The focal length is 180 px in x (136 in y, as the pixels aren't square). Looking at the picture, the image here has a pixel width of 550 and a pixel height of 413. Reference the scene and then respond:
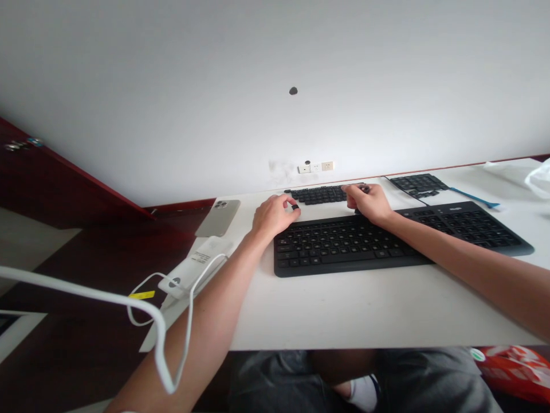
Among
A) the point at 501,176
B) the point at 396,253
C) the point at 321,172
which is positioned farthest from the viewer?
the point at 321,172

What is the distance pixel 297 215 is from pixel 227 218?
0.205m

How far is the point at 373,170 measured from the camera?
1.286 m

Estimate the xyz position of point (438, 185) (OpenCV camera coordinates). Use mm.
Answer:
(403, -67, 401)

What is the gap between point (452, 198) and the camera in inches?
14.04

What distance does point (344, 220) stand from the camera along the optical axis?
14.95 inches

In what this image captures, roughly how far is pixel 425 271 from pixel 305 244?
8.18 inches

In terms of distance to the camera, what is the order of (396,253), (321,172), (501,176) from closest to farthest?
1. (396,253)
2. (501,176)
3. (321,172)

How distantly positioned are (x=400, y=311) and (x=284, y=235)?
0.245m

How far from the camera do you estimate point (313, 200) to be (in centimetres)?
46.3

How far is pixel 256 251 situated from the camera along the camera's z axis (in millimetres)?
317

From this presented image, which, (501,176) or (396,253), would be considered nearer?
(396,253)

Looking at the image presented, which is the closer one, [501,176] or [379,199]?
[379,199]

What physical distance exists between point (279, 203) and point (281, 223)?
57 mm

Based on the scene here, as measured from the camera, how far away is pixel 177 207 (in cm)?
198.5

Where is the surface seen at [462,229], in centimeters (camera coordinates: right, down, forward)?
(34.6, 5.7, 29.7)

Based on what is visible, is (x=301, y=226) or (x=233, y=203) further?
(x=233, y=203)

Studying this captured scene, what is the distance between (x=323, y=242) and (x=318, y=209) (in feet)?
0.378

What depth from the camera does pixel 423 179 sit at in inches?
16.99

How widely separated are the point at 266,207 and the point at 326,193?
0.192m

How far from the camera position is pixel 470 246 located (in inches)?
8.81

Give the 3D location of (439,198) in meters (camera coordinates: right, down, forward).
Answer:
(0.372, -0.023, 0.368)

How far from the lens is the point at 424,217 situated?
33.3 centimetres
